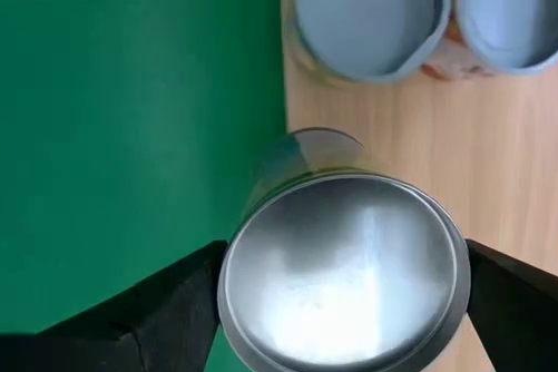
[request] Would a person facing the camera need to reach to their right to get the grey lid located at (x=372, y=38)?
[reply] no
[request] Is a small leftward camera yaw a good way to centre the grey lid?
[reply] no
